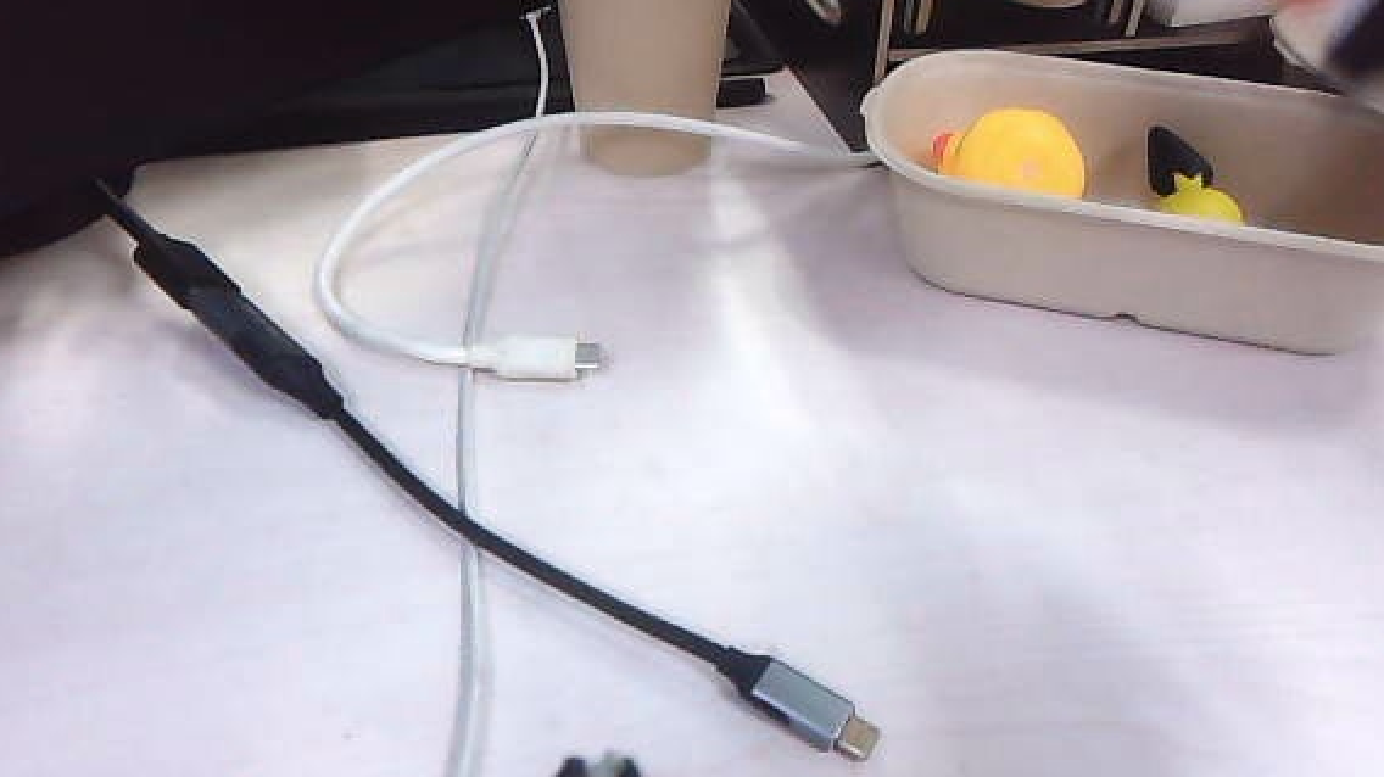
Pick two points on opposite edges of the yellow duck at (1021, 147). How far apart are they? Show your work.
True span ≈ 4.3 cm
Endpoints: (956, 137), (1081, 158)
Span in the image = sqrt((1081 - 956)^2 + (158 - 137)^2) = 127 px
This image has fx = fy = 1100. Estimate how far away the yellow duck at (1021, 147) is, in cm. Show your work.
Distance from the camera = focal length * true span / span in the image = 1100 * 4.3 / 127 = 37.2 cm
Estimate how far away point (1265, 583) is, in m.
0.275
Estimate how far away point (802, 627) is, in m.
0.261
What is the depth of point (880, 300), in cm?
37.0
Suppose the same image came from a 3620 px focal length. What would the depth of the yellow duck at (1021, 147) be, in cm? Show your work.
Distance from the camera = focal length * true span / span in the image = 3620 * 4.3 / 127 = 122.6 cm
